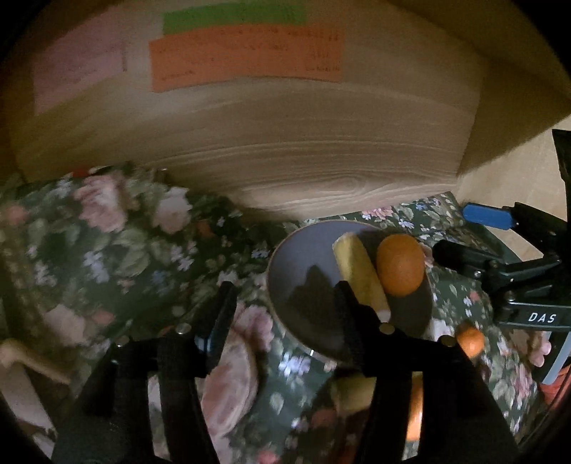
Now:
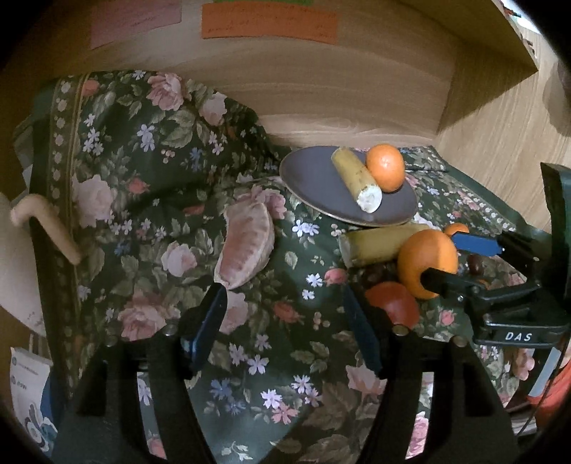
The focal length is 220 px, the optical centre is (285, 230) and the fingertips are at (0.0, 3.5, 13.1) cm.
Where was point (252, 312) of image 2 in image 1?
[236, 459]
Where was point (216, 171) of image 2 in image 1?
[189, 285]
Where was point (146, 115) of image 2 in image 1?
[88, 240]
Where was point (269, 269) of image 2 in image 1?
[253, 413]
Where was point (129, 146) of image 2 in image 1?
[81, 277]
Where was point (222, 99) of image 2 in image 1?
[181, 195]
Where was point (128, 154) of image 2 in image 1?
[83, 285]
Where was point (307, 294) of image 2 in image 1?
[291, 442]
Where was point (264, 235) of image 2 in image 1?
[245, 389]
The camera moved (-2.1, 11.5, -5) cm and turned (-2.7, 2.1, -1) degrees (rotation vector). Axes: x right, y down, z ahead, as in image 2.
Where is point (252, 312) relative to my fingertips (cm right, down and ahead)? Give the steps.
Same point in image 1: (236, 459)
Lens distortion: too large to triangulate
Estimated depth ≈ 15.7 cm
Right of the camera ≈ -2.5 cm
Down from the camera ≈ 6.2 cm
From the fingertips = (right, down, depth) - fingertips = (-2.5, 6.2, 15.7) - (0.0, 3.5, 13.1) = (-2.5, 2.7, 2.6) cm
Between the fingers? no
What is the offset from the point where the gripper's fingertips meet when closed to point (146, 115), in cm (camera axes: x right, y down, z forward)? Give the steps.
Same point in image 1: (88, 240)
Lens distortion: too large to triangulate
Estimated depth ≈ 16.4 cm
Right of the camera ≈ -13.8 cm
Down from the camera ≈ -11.5 cm
From the fingertips = (right, down, depth) - fingertips = (-13.8, -11.5, 16.4) - (0.0, 3.5, 13.1) = (-13.8, -15.0, 3.3) cm
Between the fingers? no
